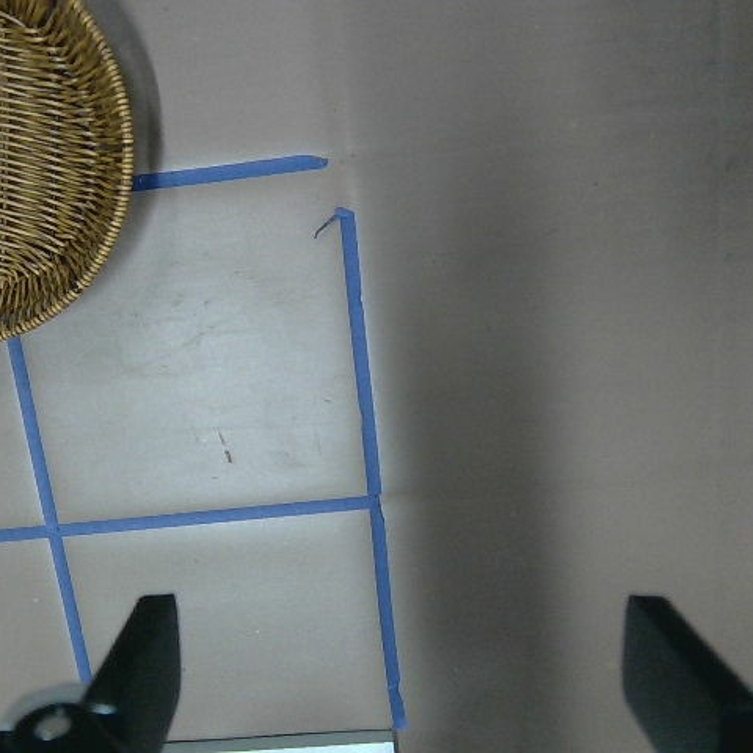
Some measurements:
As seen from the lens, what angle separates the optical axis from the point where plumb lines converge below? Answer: approximately 13 deg
